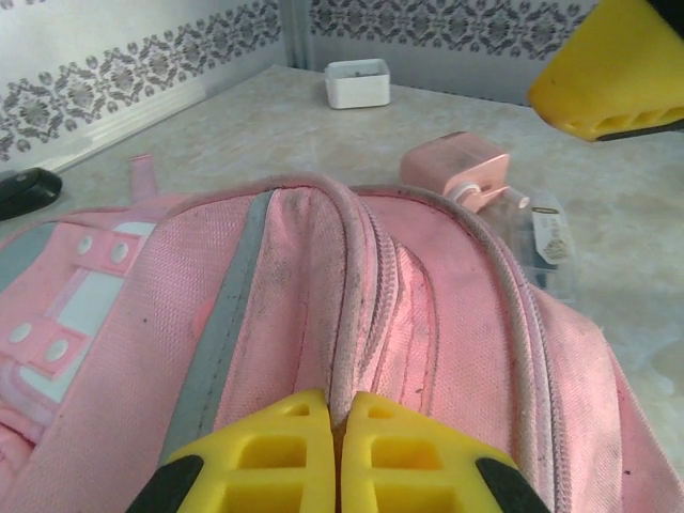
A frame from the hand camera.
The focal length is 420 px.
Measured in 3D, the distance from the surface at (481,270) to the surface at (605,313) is 23.8 cm.
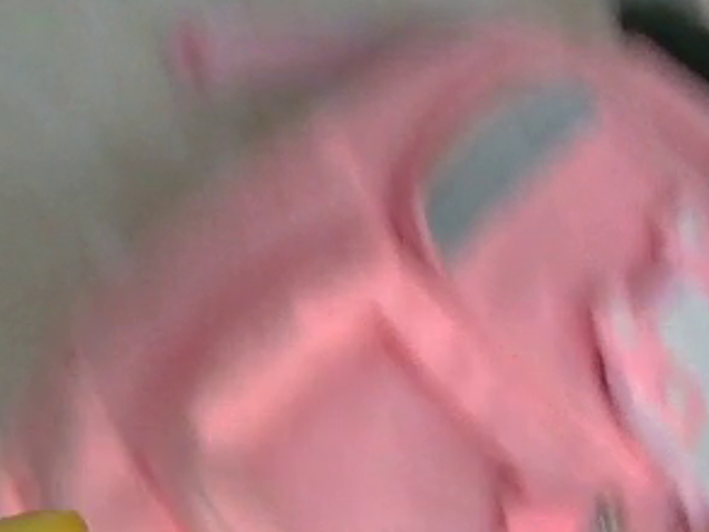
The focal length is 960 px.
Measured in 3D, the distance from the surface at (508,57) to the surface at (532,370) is 13.7 cm.
